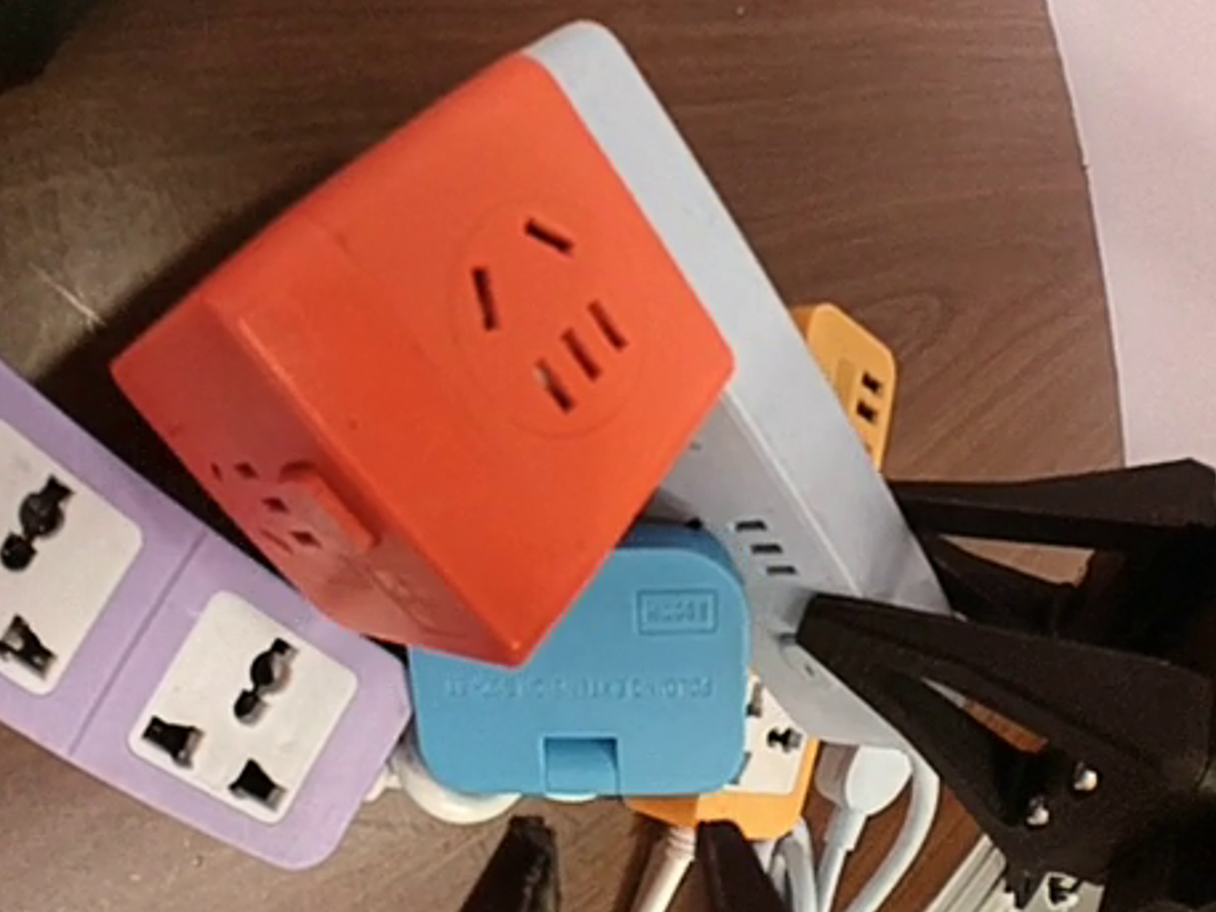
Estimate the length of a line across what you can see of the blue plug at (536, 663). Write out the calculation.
Physical size ~ 6.5 cm
Edges: (408, 669), (748, 655)
Size in pixels = sqrt((748 - 408)**2 + (669 - 655)**2) = 340 px
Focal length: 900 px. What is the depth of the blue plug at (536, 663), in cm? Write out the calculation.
Distance from the camera = focal length * physical size / size in pixels = 900 * 6.5 / 340 = 17.2 cm
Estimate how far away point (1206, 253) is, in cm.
51.0
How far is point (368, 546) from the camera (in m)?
0.103
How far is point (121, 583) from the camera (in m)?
0.130
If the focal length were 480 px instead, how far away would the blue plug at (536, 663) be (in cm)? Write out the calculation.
Distance from the camera = focal length * physical size / size in pixels = 480 * 6.5 / 340 = 9.2 cm
